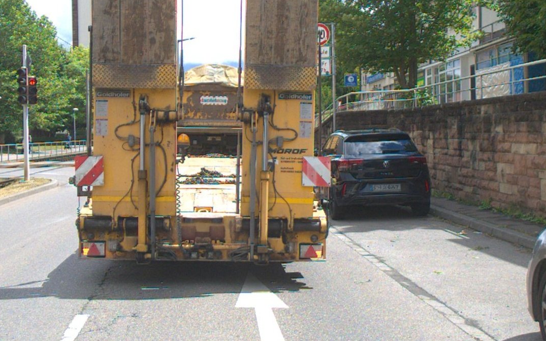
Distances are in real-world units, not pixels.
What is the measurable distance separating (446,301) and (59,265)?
14.6 feet

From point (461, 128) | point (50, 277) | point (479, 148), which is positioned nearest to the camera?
point (50, 277)

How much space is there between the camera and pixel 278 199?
326 inches

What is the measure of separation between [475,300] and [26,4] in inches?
2431

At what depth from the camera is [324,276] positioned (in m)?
9.02

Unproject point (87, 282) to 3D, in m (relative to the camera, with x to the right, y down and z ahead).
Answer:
(-1.91, 1.09, 8.38)

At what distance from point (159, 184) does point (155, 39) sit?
4.51ft

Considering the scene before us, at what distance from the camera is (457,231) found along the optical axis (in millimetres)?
12691

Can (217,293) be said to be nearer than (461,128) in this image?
Yes

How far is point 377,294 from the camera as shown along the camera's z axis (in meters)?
7.99

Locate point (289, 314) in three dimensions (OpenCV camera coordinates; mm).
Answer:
(153, 1302, 7865)

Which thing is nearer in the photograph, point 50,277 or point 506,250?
point 50,277

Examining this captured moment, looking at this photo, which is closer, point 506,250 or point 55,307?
point 55,307

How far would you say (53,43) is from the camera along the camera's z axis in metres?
65.5

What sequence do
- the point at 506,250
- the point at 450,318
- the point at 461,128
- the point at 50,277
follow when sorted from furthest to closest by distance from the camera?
the point at 461,128 → the point at 506,250 → the point at 50,277 → the point at 450,318

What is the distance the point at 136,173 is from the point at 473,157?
29.2 ft

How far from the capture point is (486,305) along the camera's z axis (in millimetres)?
7601

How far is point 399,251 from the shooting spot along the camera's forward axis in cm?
1092

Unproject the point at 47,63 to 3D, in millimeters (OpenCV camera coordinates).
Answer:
(-18692, -8486, 66869)

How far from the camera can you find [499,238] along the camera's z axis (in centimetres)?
1182

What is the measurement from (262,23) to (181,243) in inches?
89.0

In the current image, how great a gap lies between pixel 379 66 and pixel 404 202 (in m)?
11.4

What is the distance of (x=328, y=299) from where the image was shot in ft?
25.8
